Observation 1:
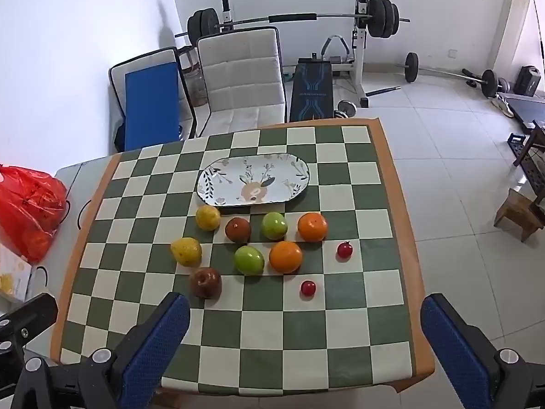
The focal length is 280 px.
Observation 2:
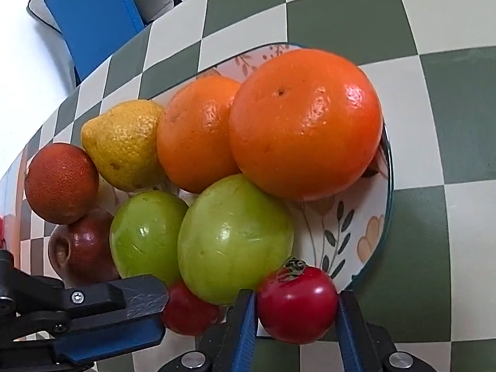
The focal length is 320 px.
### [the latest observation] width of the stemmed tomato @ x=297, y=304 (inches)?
1.2

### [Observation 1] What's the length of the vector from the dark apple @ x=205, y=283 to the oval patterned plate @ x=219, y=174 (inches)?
12.6

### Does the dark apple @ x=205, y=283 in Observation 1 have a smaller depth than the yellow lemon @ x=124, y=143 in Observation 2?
no

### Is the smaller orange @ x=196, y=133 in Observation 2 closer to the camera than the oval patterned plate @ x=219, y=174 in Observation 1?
yes

